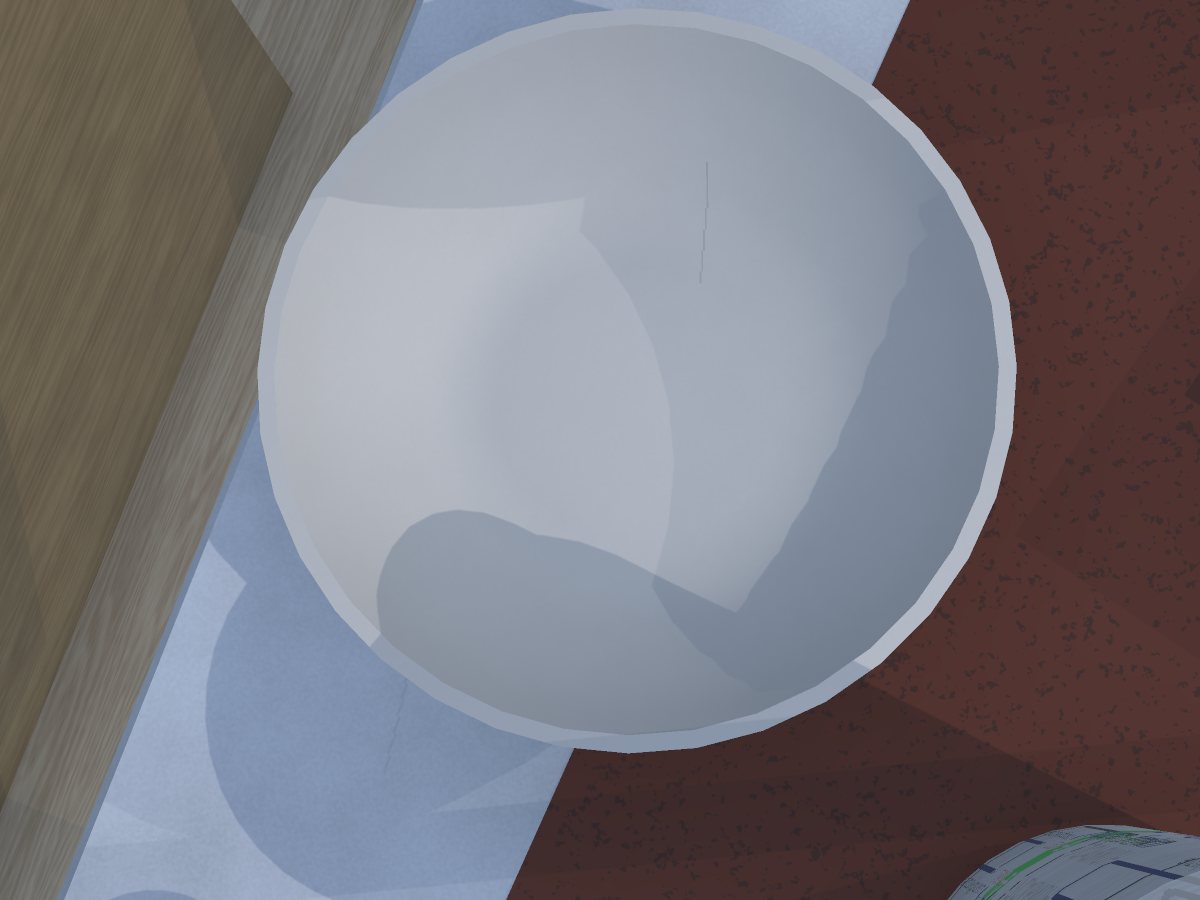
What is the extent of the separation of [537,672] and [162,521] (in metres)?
0.907

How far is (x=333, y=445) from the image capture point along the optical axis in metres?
0.339

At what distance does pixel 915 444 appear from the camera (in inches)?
13.25

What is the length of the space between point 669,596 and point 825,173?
0.083 m

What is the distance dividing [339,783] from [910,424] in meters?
0.124

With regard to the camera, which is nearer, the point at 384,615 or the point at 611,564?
the point at 384,615

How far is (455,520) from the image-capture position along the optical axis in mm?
349

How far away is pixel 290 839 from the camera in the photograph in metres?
0.349

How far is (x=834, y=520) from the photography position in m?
0.343

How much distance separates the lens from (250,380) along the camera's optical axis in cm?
121.0

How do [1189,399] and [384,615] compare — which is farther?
[1189,399]

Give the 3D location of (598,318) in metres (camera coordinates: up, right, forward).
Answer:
(0.025, 0.000, 0.357)

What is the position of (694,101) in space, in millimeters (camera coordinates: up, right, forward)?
(64, 17, 347)

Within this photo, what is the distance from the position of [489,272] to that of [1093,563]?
0.125 metres

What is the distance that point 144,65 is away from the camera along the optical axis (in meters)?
1.008

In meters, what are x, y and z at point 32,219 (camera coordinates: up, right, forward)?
(0.115, -0.284, 0.944)

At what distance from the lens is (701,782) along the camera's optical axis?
0.345 metres

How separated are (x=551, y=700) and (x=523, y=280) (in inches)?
3.28

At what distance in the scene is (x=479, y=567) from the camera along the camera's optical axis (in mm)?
346
